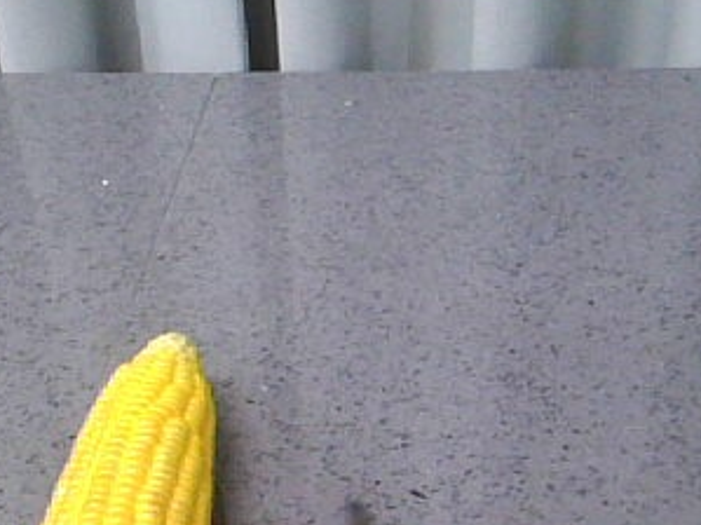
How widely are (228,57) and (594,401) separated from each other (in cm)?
36.3

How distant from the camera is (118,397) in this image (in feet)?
1.206

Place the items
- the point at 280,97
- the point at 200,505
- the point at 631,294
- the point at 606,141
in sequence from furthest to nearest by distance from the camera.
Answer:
1. the point at 280,97
2. the point at 606,141
3. the point at 631,294
4. the point at 200,505

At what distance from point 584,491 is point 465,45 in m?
0.373

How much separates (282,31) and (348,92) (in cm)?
6.4

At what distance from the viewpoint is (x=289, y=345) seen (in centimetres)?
46.2

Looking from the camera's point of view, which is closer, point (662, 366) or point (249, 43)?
point (662, 366)

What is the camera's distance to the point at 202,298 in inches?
19.33

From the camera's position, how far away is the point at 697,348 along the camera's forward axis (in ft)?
1.491

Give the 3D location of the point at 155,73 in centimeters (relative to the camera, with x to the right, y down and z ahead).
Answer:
(-11.7, -11.3, 69.7)

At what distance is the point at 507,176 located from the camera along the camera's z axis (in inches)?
22.75

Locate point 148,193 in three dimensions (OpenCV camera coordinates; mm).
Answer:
(-100, -34, 573)

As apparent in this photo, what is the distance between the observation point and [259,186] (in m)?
0.577

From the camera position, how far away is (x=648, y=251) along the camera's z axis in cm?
51.6

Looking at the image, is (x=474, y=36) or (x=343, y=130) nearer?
(x=343, y=130)

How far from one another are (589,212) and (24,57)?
36.6cm

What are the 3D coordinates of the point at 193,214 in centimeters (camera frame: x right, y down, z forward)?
(-7.6, -2.3, 55.4)

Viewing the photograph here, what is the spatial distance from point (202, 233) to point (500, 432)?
0.624 feet

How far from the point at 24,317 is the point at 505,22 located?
34.6 centimetres

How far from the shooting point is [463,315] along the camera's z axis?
47.7cm

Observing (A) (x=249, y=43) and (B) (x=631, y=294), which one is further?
(A) (x=249, y=43)

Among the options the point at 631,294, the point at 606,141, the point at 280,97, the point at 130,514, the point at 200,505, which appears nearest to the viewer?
the point at 130,514

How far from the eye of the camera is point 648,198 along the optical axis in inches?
21.90
